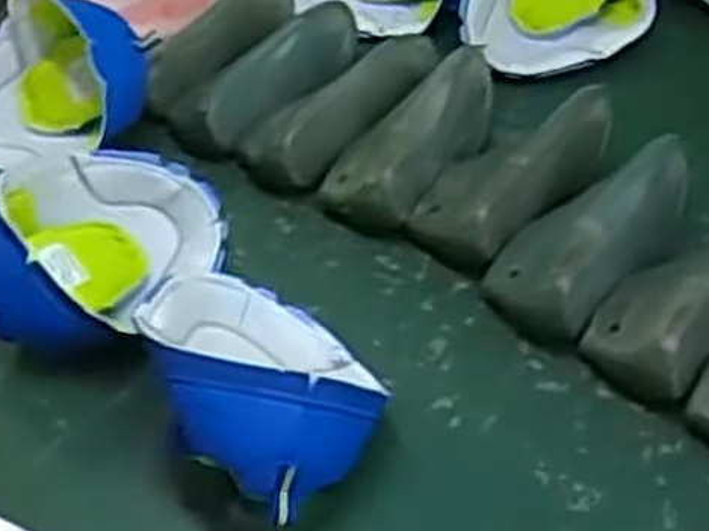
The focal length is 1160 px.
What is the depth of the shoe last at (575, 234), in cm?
80.5
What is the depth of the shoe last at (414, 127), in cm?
89.2
